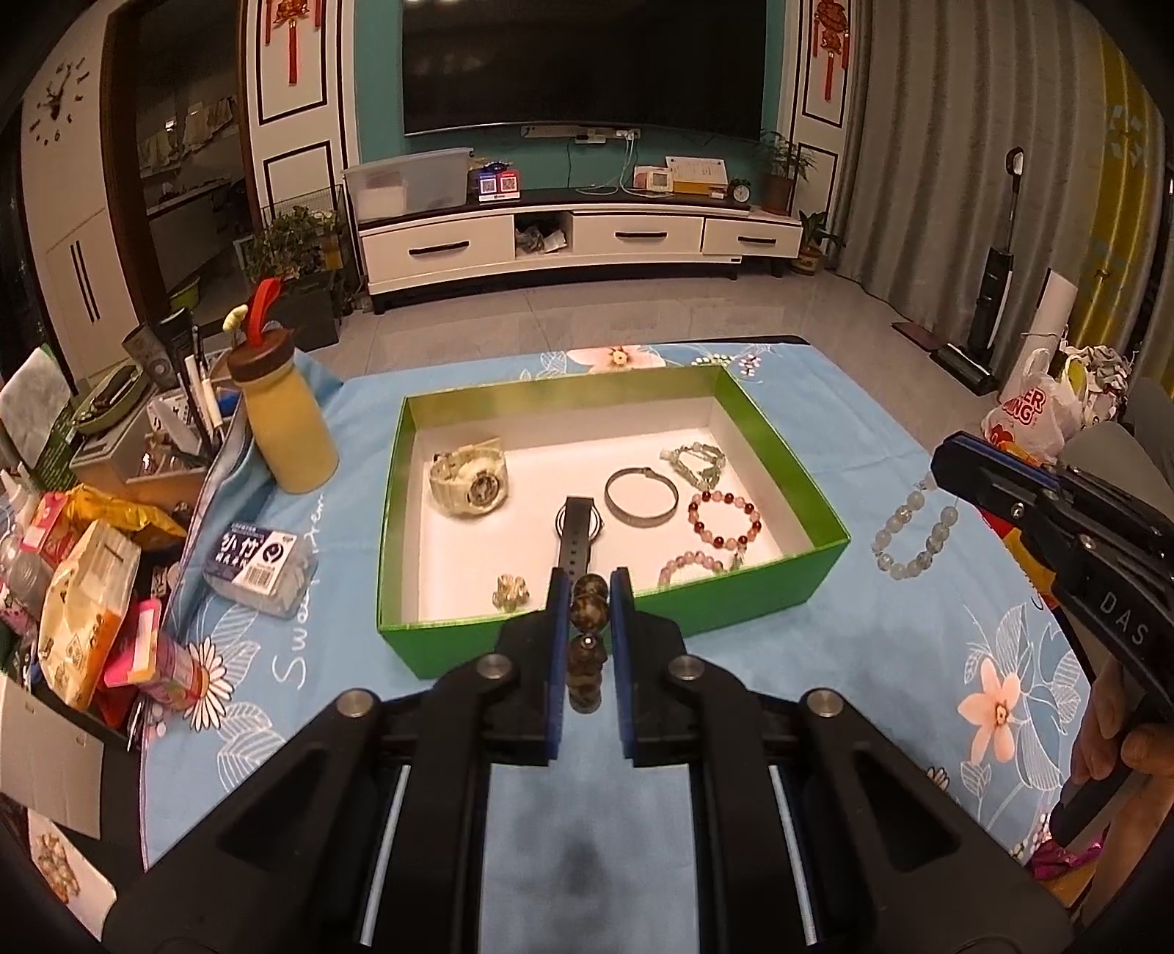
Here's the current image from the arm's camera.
**Question:** Output the position of the small charm relative to the camera: x, y, z in centimeters, axes x right, y up, z backward.
**Answer:** [-4.8, -8.2, -28.1]

**Question:** What is the camera-relative position of the tissue pack, in centimeters, with the axes x right, y up, z backward?
**Answer:** [-23.6, -7.5, -25.4]

**Question:** Using a camera-centered coordinate system with x right, y up, z backward, where is the yellow bottle, in centimeters?
**Answer:** [-25.1, 3.2, -31.7]

